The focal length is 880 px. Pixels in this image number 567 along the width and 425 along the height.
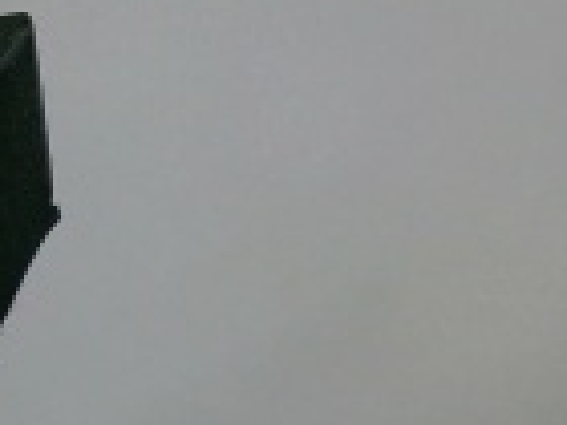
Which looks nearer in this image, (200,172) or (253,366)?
(253,366)

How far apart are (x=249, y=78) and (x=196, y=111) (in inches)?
0.96

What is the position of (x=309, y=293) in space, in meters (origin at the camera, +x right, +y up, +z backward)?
(0.007, -0.021, -0.239)

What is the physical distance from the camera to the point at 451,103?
0.29 metres

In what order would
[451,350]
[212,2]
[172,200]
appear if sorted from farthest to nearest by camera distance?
[212,2] > [172,200] > [451,350]

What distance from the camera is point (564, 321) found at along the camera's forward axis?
0.728 feet

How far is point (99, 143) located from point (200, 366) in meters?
0.10

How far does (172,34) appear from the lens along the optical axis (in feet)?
1.11

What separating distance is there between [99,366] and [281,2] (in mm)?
177

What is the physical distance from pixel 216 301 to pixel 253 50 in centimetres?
12.0

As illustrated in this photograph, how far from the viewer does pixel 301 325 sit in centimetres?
23.1

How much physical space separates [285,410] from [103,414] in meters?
0.04

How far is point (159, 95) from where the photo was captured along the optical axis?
12.26 inches

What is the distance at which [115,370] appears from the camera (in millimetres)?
229

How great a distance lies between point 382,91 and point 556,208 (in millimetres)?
77

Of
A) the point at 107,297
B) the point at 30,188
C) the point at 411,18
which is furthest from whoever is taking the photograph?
the point at 411,18

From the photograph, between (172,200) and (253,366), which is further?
(172,200)

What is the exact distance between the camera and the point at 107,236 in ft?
0.86

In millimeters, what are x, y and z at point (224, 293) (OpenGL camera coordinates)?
(-16, -21, -242)

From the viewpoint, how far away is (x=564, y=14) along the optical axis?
318 millimetres

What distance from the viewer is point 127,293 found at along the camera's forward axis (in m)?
0.25

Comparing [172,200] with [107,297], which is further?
[172,200]

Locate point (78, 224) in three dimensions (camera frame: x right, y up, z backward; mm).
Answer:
(-61, -3, -269)
